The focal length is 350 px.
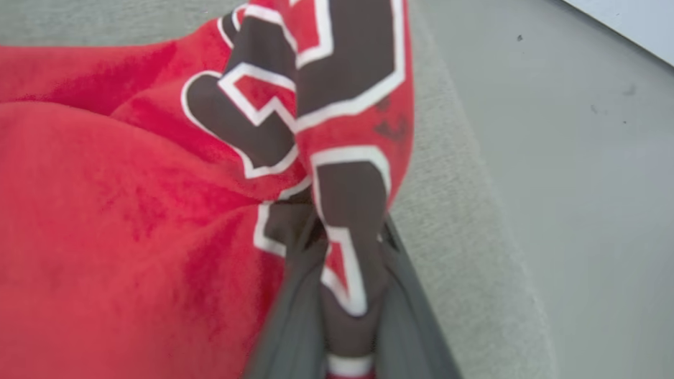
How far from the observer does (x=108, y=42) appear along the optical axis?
0.14 metres

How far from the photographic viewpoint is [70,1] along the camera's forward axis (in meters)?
0.14

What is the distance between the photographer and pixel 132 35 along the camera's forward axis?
148 millimetres

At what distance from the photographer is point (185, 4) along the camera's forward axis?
0.513ft
